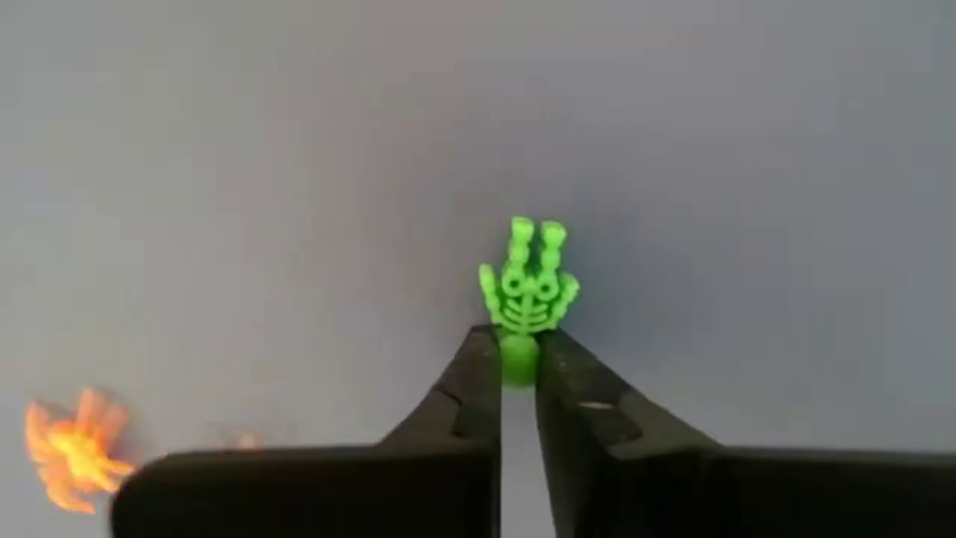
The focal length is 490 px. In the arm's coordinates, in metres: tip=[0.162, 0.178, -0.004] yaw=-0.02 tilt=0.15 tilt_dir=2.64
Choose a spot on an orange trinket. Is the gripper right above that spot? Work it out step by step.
Orange trinket: at (72, 446)
Spot straight below the gripper: (525, 333)
Error right in the picture: about -0.132 m
Error up in the picture: about -0.042 m
Picture right, in the arm's axes = (cos(yaw), sin(yaw)) = (cos(-0.02), sin(-0.02)) = (1.000, -0.020)
Picture up, in the arm's axes = (-sin(yaw), cos(yaw)) = (0.020, 1.000)
Move = error right * picture right + error up * picture up = -0.132 * (1.000, -0.020) + (-0.042) * (0.020, 1.000) = (-0.133, -0.039) m
Target = tip + move = (0.162, 0.178) + (-0.133, -0.039) = (0.029, 0.139) m
Distance to move = sqrt((-0.133)^2 + (-0.039)^2) = 0.139 m
Lined up (within 0.02 m)? 0.139 >= 0.02, so no
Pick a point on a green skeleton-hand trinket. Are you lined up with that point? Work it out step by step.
Green skeleton-hand trinket: at (526, 299)
Spot straight below the gripper: (525, 333)
Error right in the picture: about 0.001 m
Error up in the picture: about 0.014 m
Picture right, in the arm's axes = (cos(yaw), sin(yaw)) = (cos(-0.02), sin(-0.02)) = (1.000, -0.020)
Picture up, in the arm's axes = (-sin(yaw), cos(yaw)) = (0.020, 1.000)
Move = error right * picture right + error up * picture up = 0.001 * (1.000, -0.020) + 0.014 * (0.020, 1.000) = (0.001, 0.014) m
Target = tip + move = (0.162, 0.178) + (0.001, 0.014) = (0.163, 0.192) m
Distance to move = sqrt(0.001^2 + 0.014^2) = 0.014 m
Lined up (within 0.02 m)? 0.014 < 0.02, so yes
